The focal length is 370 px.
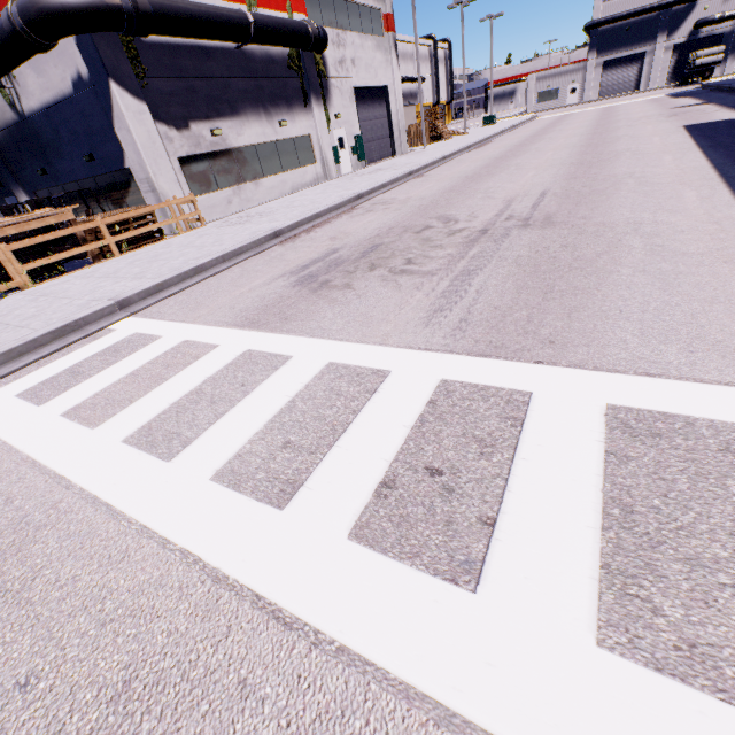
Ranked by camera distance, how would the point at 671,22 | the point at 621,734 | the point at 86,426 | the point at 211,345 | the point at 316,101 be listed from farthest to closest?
the point at 671,22
the point at 316,101
the point at 211,345
the point at 86,426
the point at 621,734

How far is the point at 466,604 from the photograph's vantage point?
6.50 feet

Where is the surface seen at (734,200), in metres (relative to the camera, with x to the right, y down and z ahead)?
(6.67, -3.04, 6.68)

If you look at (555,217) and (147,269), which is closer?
(555,217)

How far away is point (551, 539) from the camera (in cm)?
219

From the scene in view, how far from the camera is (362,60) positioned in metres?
23.8

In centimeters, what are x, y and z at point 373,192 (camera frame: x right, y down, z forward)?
(26, -722, 1515)

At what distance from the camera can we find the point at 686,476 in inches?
93.5

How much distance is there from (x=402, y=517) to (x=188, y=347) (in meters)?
4.39

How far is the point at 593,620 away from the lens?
5.98 ft

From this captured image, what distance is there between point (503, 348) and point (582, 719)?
9.90 feet

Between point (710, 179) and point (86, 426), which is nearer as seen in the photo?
point (86, 426)

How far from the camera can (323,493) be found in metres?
2.78

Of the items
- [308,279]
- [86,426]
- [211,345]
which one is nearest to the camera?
[86,426]

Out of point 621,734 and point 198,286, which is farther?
point 198,286

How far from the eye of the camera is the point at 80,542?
2793 millimetres

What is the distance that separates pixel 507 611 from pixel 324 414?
2.18 meters

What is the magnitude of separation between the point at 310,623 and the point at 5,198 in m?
29.0

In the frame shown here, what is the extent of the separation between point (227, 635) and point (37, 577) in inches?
65.0

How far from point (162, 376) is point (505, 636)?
4.72 m

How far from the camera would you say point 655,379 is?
3.17 metres

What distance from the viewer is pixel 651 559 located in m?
2.00

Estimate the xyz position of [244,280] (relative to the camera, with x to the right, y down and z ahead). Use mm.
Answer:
(-2673, -1877, 7957)
